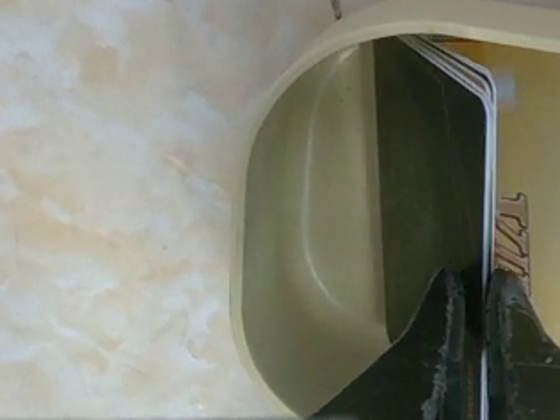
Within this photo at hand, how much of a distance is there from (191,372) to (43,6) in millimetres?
105

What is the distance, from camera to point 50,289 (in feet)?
0.748

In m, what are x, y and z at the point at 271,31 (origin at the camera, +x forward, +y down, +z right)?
(0.185, -0.042, -0.001)

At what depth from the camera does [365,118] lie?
18.8 cm

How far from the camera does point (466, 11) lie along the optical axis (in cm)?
15.4

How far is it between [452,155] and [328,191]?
65 millimetres

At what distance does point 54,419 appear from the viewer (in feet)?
0.813

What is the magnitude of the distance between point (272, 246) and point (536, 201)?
0.066m

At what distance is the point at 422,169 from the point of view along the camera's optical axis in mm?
146

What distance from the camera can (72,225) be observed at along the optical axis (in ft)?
0.715

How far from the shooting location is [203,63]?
0.192 metres

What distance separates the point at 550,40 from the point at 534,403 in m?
0.084

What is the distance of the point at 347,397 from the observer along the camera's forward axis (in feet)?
0.290

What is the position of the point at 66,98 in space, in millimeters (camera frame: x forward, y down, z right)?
(203, -27, -49)

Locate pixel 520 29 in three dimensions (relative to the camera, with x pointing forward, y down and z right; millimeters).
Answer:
(144, -35, 46)

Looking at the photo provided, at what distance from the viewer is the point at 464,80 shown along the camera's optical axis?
0.425 feet

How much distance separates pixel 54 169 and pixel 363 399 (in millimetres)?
144
